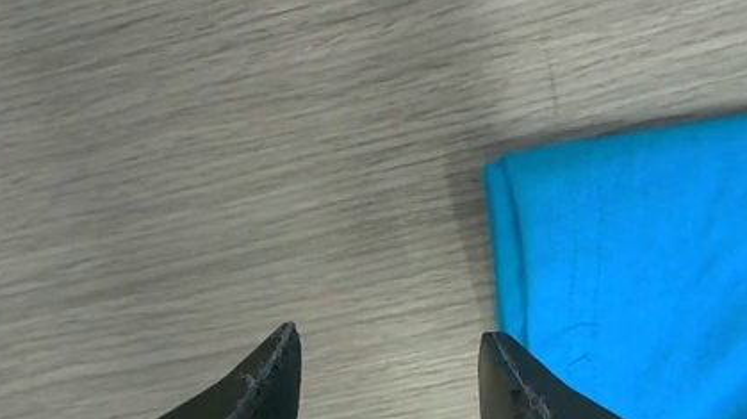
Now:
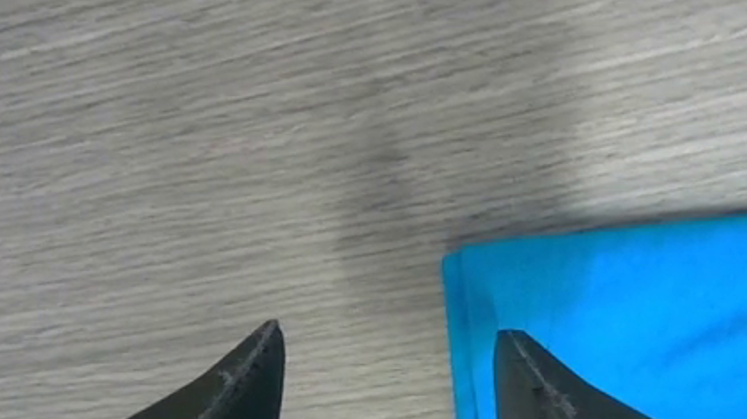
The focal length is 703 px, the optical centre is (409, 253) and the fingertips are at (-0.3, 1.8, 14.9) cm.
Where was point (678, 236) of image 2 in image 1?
[711, 134]
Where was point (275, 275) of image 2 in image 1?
[316, 191]
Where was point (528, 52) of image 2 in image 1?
out of view
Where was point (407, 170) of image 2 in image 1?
[448, 77]
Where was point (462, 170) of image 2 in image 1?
[502, 74]
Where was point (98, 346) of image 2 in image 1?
[134, 277]
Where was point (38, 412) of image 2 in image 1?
[71, 351]
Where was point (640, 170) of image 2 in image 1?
[674, 66]
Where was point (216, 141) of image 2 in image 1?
[254, 57]
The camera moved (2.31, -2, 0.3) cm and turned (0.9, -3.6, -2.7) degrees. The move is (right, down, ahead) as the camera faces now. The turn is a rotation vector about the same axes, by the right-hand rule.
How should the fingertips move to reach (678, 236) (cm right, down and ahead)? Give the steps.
In image 1: (711, 134)
Lens distortion: small
Without the rotation = (711, 134) rotated by (-0.9, 3.6, 2.7) degrees = (769, 158)
Parallax in x = 769 − 678 = 91 px
Pixels from centre = 769 − 409 = 360 px
Depth = (focal length × move right − pixels from centre × move ahead) ÷ parallax = (703 × 2.31 − 360 × 0.3) ÷ 91 = (1623.93 − 108) ÷ 91 = 1515.93 ÷ 91 = 16.7 cm
Right of the camera = (x − centre x) × depth ÷ focal length = (678 − 409) × 16.7 ÷ 703 = 6.4 cm
Down from the camera = (y − centre y) × depth ÷ focal length = (236 − 253) × 16.7 ÷ 703 = -0.4 cm
Offset = (right, down, depth) − fingertips = (6.4, -0.4, 16.7) − (-0.3, 1.8, 14.9) = (6.7, -2.2, 1.8) cm
Between the fingers? no
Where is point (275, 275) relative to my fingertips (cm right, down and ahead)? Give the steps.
In image 1: (316, 191)
Lens distortion: small
Without the rotation = (316, 191) rotated by (-0.9, 3.6, 2.7) degrees = (363, 199)
Parallax in x = 363 − 275 = 88 px
Pixels from centre = 363 − 409 = -46 px
Depth = (focal length × move right − pixels from centre × move ahead) ÷ parallax = (703 × 2.31 − (-46) × 0.3) ÷ 88 = (1623.93 − (-13.8)) ÷ 88 = 1637.73 ÷ 88 = 18.6 cm
Right of the camera = (x − centre x) × depth ÷ focal length = (275 − 409) × 18.6 ÷ 703 = -3.5 cm
Down from the camera = (y − centre y) × depth ÷ focal length = (275 − 253) × 18.6 ÷ 703 = 0.6 cm
Offset = (right, down, depth) − fingertips = (-3.5, 0.6, 18.6) − (-0.3, 1.8, 14.9) = (-3.2, -1.2, 3.7) cm
Between the fingers? no
